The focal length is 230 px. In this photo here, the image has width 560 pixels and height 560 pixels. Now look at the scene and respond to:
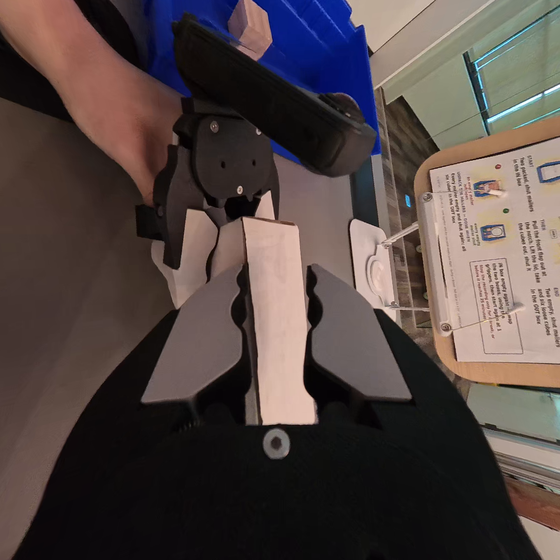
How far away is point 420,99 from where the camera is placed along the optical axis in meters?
3.445

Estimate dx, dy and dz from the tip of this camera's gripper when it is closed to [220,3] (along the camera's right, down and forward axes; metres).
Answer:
(-0.076, -0.354, 0.161)

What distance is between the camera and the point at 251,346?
0.465ft

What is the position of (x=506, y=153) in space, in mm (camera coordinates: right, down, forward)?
(310, -174, 322)

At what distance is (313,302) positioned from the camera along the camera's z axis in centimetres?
10.1

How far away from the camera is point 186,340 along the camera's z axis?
0.080 meters

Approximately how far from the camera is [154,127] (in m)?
0.154

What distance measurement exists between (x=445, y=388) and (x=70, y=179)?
0.861ft

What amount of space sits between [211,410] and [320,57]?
1.757 ft

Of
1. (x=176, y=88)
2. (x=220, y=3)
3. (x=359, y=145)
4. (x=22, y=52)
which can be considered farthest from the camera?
(x=220, y=3)

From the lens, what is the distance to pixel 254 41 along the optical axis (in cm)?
30.0

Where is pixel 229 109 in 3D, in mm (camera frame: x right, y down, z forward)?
(-30, -101, 139)

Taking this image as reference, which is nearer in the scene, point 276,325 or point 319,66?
point 276,325

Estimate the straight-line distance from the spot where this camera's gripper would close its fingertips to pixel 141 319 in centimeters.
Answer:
13.7

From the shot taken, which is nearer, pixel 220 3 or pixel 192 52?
pixel 192 52

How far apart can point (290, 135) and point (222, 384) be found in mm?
109

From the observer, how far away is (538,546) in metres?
3.103

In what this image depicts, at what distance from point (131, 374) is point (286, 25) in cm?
49.3

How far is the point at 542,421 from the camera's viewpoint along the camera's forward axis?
298.0 centimetres

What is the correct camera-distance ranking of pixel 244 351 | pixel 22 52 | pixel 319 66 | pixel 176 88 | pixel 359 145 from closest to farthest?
pixel 244 351 < pixel 359 145 < pixel 22 52 < pixel 176 88 < pixel 319 66

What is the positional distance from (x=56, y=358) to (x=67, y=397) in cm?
2.9

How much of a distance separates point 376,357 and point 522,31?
4820 millimetres

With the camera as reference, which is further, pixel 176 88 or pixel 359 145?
pixel 176 88

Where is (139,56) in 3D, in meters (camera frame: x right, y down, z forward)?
(-0.137, -0.218, 0.229)

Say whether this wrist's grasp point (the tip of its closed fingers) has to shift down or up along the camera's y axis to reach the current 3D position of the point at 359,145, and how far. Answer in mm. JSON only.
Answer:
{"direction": "up", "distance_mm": 54}

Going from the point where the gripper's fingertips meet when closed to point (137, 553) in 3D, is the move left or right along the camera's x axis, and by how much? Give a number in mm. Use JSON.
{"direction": "left", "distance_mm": 21}

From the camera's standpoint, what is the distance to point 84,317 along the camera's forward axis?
17.7 cm
